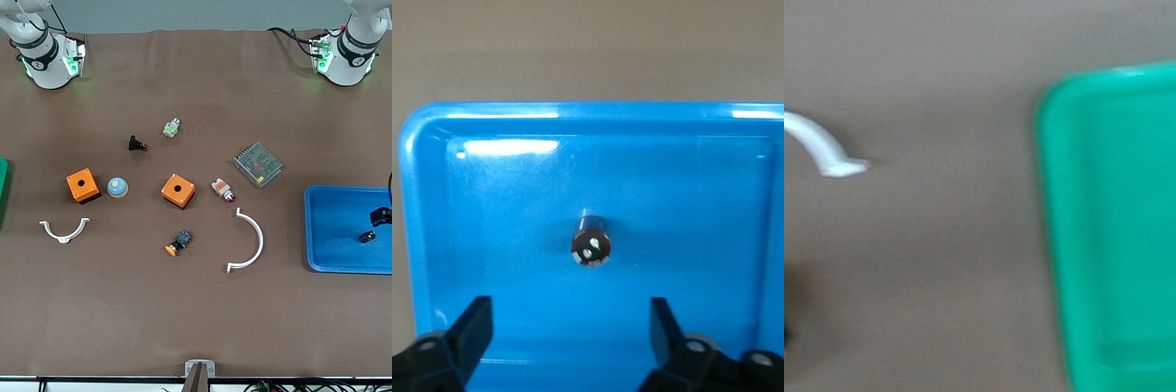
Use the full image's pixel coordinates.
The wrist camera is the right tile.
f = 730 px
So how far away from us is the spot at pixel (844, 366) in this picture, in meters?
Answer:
The spot at pixel (844, 366) sits about 0.596 m away.
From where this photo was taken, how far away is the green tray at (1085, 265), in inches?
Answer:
That's 21.3 in.
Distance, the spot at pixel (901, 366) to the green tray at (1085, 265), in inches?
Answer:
About 6.7 in apart.
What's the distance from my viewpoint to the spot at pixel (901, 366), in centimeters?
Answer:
It's 59.1 cm away.
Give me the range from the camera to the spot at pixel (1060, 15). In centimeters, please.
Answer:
Roughly 50.9 cm from the viewpoint.
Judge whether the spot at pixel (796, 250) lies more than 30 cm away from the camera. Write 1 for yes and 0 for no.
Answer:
1
